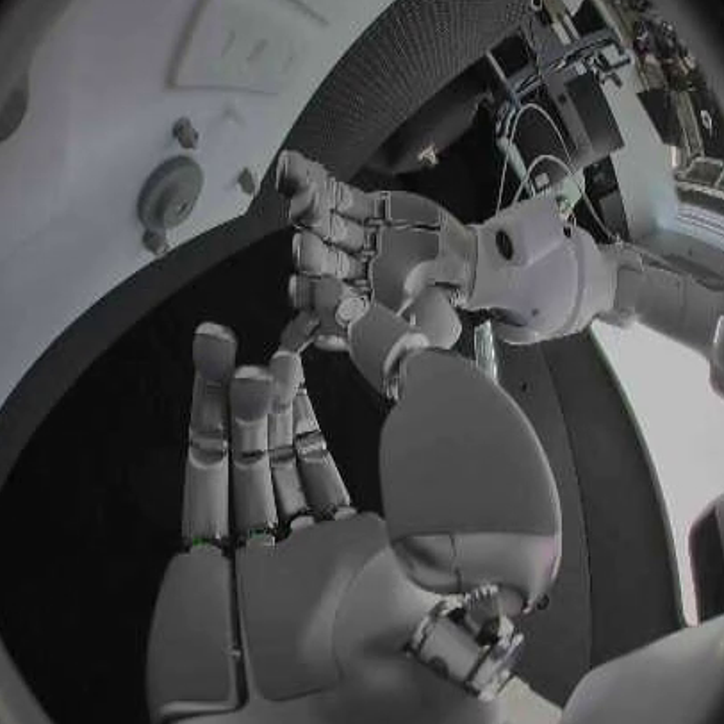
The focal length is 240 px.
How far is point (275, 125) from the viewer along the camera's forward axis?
193mm

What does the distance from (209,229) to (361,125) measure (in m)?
0.285

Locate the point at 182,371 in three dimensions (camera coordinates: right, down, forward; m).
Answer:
(-0.474, 0.015, 0.528)

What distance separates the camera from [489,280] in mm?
203

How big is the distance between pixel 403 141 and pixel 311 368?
93.8 cm

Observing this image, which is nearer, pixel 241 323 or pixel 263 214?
pixel 263 214

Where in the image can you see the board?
[63,245]

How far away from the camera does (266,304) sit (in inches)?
30.87

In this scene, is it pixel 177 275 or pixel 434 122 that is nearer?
pixel 177 275

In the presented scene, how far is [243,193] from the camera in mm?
254

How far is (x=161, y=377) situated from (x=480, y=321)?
2.978 meters

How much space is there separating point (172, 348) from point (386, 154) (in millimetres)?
1143

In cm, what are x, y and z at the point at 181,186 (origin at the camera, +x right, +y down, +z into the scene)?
(-13.9, -11.2, 13.6)

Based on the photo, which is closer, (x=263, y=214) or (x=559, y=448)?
(x=263, y=214)

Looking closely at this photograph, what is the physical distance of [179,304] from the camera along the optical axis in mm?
557

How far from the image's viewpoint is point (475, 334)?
266.8 centimetres

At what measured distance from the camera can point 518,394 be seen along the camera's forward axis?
1805mm

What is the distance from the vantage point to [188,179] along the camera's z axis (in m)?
0.138
